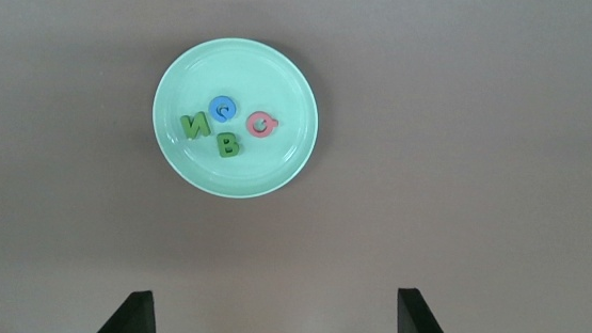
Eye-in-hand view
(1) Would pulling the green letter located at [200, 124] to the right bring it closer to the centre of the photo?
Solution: Yes
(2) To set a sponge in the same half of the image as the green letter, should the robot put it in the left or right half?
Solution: Left
